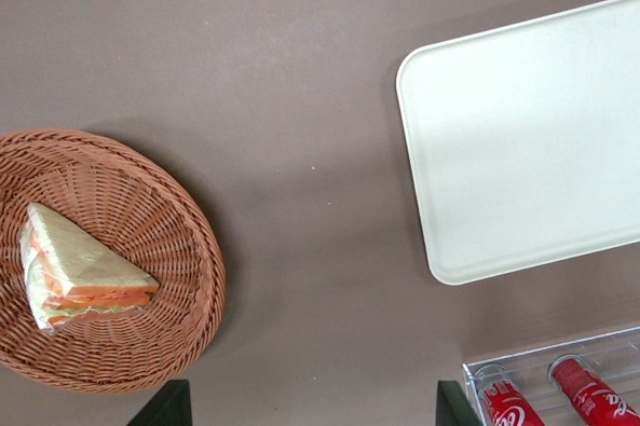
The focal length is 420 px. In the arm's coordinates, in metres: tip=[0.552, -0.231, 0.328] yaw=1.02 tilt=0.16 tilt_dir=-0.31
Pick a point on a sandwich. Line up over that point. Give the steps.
Sandwich: pixel (78, 279)
Spot straight below the gripper: (323, 207)
Error right in the picture ≈ -0.217 m
Error up in the picture ≈ -0.036 m
Picture right, in the arm's axes = (cos(yaw), sin(yaw)) = (cos(1.02), sin(1.02)) = (0.523, 0.852)
Picture up, in the arm's axes = (-sin(yaw), cos(yaw)) = (-0.852, 0.523)
Move = error right × picture right + error up × picture up = -0.217 × (0.523, 0.852) + (-0.036) × (-0.852, 0.523) = (-0.083, -0.204) m
New position = tip + move = (0.552, -0.231) + (-0.083, -0.204) = (0.469, -0.435) m
Distance to move = √((-0.083)² + (-0.204)²) = 0.220 m
Lined up before moving (within 0.02 m)? 0.220 ≥ 0.02, so no
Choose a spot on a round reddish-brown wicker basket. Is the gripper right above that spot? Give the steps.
Round reddish-brown wicker basket: pixel (84, 176)
Spot straight below the gripper: (323, 207)
Error right in the picture ≈ -0.247 m
Error up in the picture ≈ 0.042 m
Picture right, in the arm's axes = (cos(yaw), sin(yaw)) = (cos(1.02), sin(1.02)) = (0.523, 0.852)
Picture up, in the arm's axes = (-sin(yaw), cos(yaw)) = (-0.852, 0.523)
Move = error right × picture right + error up × picture up = -0.247 × (0.523, 0.852) + 0.042 × (-0.852, 0.523) = (-0.165, -0.188) m
New position = tip + move = (0.552, -0.231) + (-0.165, -0.188) = (0.387, -0.419) m
Distance to move = √((-0.165)² + (-0.188)²) = 0.250 m
Lined up (within 0.02 m)? 0.250 ≥ 0.02, so no
